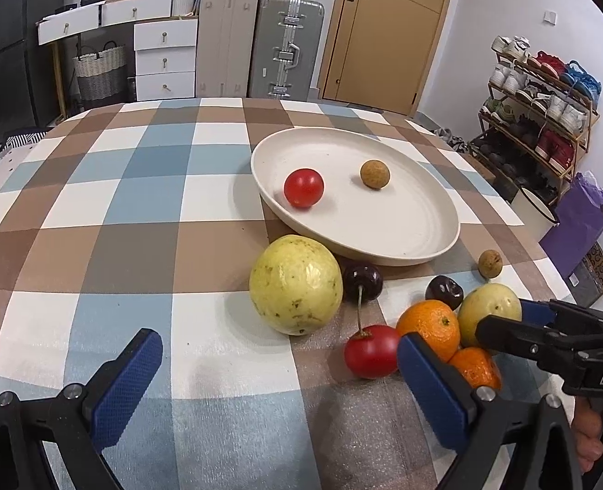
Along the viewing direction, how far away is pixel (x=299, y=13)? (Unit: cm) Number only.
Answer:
108.7
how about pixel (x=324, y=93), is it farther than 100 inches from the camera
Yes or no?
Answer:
no
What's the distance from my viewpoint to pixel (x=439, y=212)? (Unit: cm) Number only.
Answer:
25.8
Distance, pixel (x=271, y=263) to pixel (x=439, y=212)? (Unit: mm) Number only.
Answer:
203
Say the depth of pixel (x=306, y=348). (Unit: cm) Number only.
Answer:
15.1
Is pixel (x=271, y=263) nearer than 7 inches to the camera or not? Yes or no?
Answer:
yes
